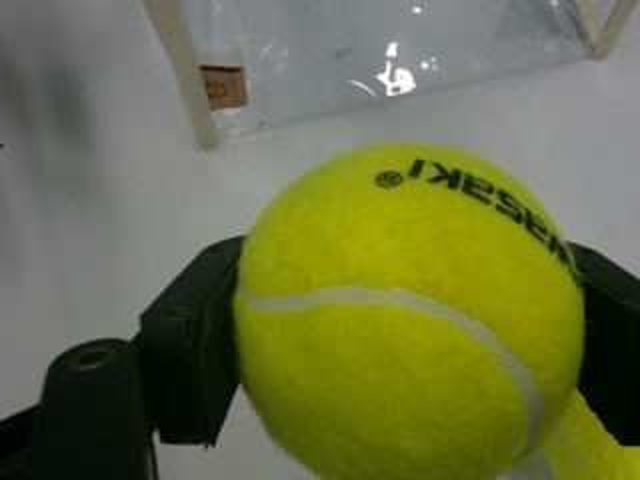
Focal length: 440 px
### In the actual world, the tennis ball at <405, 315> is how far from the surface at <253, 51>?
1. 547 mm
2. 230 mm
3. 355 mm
2.

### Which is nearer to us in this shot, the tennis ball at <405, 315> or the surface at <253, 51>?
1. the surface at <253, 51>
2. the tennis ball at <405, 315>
2.

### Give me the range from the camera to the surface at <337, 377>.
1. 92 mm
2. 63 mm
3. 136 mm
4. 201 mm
2.

